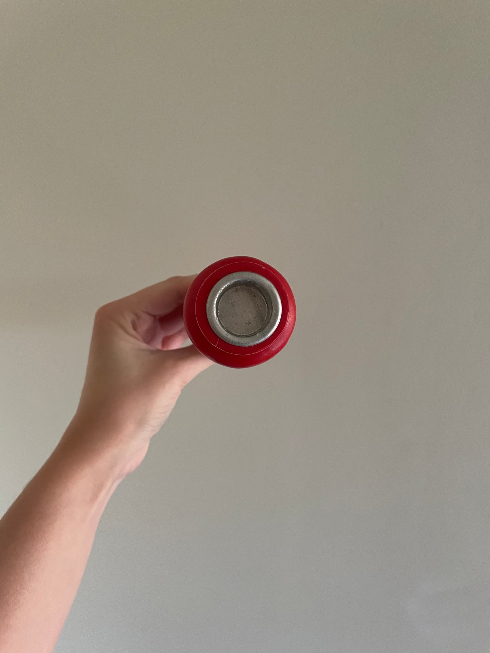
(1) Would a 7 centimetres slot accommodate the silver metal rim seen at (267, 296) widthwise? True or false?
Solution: true
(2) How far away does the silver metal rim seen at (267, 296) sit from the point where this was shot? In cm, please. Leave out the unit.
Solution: 27.5
